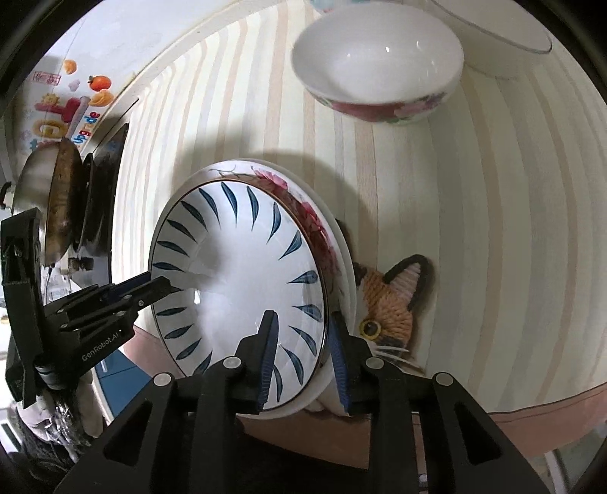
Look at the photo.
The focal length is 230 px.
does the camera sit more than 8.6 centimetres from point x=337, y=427 Yes
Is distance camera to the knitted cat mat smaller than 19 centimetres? Yes
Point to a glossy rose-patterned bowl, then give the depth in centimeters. x=379, y=68, 13.9 centimetres
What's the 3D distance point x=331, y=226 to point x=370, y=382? About 7.9 centimetres
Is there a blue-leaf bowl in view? Yes
